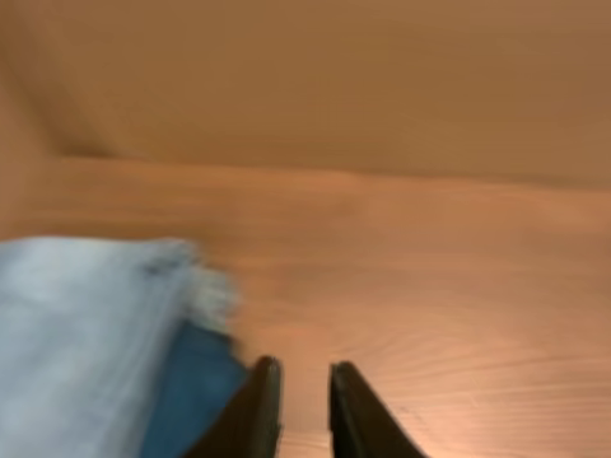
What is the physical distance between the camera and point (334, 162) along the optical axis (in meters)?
0.63

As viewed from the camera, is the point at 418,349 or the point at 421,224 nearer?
the point at 418,349

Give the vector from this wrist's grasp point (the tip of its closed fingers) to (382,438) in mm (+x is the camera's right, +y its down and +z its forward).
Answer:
(11, -4, -36)

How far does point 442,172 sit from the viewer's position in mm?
619

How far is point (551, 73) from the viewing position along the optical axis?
47.3cm

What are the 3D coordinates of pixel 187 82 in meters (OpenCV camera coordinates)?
(-0.154, -0.192, 0.540)

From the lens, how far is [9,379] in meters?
0.37

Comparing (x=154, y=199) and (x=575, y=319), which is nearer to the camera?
(x=575, y=319)

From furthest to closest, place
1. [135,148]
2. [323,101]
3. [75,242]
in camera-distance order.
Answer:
[135,148] > [323,101] > [75,242]

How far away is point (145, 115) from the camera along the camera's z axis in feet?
1.95

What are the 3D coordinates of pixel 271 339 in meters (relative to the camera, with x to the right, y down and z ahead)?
(-0.041, 0.133, 0.499)

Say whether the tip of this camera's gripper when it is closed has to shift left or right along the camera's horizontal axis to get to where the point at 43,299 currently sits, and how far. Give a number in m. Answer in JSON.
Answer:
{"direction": "left", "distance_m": 0.256}

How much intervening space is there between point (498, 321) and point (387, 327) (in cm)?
13.7

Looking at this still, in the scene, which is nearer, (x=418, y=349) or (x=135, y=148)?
(x=418, y=349)

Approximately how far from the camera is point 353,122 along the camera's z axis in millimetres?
563

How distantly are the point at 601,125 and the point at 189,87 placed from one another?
536 millimetres

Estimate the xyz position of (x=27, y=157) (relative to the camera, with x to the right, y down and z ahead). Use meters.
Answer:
(-0.417, -0.108, 0.617)

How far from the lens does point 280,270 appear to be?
549 millimetres

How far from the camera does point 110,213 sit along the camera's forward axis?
610 mm

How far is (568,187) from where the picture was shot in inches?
24.11

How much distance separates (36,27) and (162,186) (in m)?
0.25

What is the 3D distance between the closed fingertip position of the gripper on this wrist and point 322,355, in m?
0.41

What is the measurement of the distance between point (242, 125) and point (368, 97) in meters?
0.18

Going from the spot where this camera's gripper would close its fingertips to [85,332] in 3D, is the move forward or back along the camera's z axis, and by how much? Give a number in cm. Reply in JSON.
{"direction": "forward", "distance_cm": 29.2}

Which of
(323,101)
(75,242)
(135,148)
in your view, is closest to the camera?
(75,242)

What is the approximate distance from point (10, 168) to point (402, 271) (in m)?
0.57

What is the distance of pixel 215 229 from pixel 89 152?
27.2 centimetres
